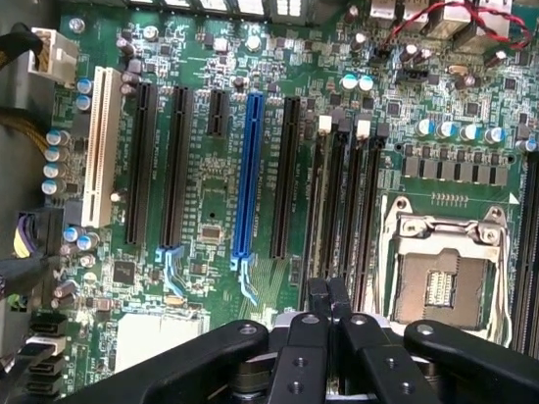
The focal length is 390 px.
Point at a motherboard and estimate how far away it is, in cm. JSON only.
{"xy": [235, 160], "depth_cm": 22.0}
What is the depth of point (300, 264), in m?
0.221
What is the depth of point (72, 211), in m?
0.213
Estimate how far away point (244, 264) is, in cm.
20.7
